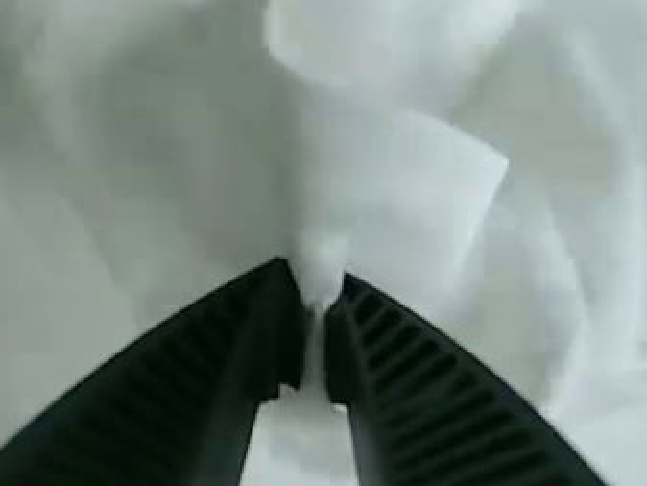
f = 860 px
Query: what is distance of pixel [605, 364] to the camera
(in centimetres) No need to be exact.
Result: 17
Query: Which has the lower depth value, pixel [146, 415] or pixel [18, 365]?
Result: pixel [146, 415]
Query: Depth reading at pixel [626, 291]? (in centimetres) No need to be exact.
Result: 17
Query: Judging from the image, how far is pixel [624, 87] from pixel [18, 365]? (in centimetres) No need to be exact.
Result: 13
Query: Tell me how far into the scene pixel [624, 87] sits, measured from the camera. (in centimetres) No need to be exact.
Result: 17
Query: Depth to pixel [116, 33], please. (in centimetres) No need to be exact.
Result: 15
